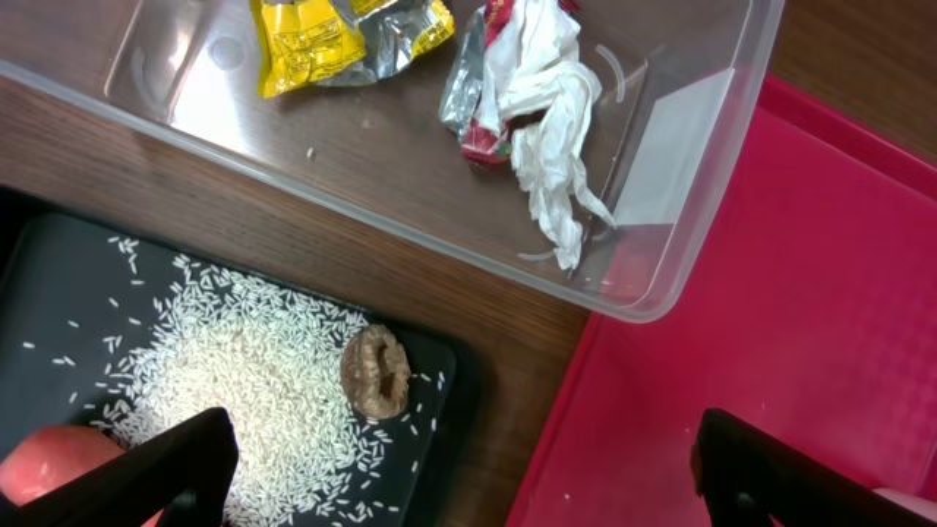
**Left or right: where is the red tray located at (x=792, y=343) relative to the jaws?**
It's right for the red tray.

**Measured only along the gripper's pointing direction, how far away from the fingertips is the red tray?**
Around 7.7 inches forward.

